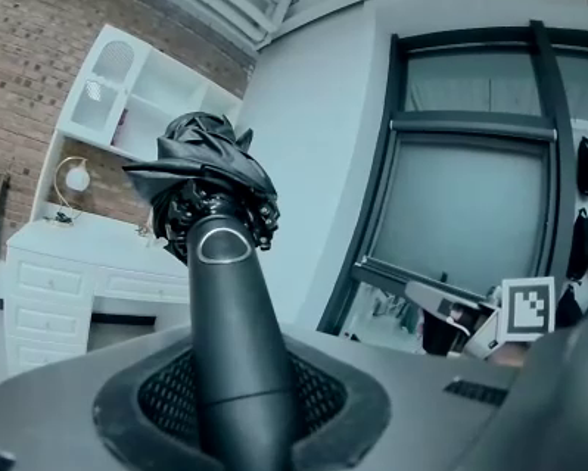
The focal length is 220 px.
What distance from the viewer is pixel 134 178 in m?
0.099

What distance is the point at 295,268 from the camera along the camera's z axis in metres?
1.094

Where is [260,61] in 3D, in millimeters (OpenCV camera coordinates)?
(-231, -1598, 1669)

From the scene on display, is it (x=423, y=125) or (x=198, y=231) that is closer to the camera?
(x=198, y=231)

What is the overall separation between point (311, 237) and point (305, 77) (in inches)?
41.70

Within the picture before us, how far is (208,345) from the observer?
0.263 feet

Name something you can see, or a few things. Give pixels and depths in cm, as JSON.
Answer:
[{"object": "dark handle", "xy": [238, 374], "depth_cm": 7.4}]

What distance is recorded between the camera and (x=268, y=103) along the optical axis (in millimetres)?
1460

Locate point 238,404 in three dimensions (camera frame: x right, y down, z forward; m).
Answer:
(-0.016, 0.061, 0.069)

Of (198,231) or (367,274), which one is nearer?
(198,231)

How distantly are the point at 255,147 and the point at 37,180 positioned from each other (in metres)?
1.490

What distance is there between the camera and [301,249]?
109.4 centimetres

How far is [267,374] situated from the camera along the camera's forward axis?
0.078 meters

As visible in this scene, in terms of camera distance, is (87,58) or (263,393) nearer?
(263,393)

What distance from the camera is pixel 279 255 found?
1172mm

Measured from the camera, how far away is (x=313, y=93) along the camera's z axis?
1215 millimetres

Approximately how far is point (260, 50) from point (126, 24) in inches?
48.60

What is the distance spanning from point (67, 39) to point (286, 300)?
2.087 metres
